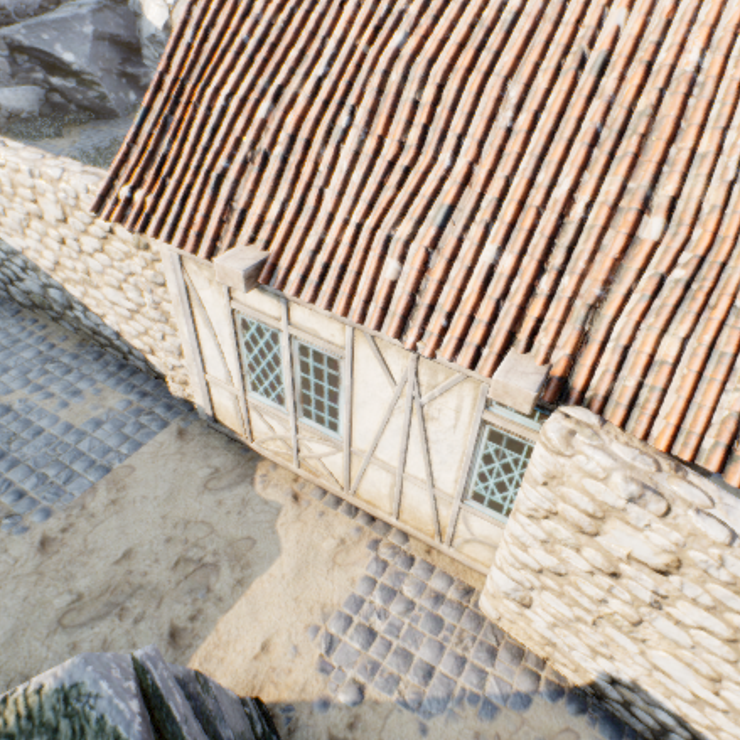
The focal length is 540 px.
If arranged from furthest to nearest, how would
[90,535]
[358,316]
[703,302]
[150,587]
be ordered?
[90,535] → [150,587] → [358,316] → [703,302]

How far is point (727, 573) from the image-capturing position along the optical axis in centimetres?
353

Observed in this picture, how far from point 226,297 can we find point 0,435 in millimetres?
4153

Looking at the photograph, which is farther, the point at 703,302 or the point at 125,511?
the point at 125,511

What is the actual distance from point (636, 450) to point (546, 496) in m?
0.84

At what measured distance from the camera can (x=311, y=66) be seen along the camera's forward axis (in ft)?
18.6

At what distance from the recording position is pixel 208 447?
772cm

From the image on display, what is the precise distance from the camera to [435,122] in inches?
201

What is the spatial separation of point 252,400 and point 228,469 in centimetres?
113

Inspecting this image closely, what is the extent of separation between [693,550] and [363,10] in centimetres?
587

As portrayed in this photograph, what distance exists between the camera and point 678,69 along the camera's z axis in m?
4.37

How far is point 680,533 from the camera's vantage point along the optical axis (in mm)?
3628

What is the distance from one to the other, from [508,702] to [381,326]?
13.0 ft

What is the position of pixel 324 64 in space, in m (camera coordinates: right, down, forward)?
(-0.44, -3.15, 5.59)

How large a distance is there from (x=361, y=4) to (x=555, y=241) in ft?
11.0

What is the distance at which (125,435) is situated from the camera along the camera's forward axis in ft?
25.7

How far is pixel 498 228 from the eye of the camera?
4.71 metres

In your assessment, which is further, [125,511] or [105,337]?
[105,337]

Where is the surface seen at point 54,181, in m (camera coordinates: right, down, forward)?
(-3.89, -2.37, 7.17)

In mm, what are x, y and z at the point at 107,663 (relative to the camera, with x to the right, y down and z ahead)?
(-1475, 1669, 3265)

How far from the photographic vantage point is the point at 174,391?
27.3 feet

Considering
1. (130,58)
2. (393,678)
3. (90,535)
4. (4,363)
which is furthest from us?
(130,58)

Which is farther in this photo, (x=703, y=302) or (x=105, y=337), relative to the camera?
(x=105, y=337)
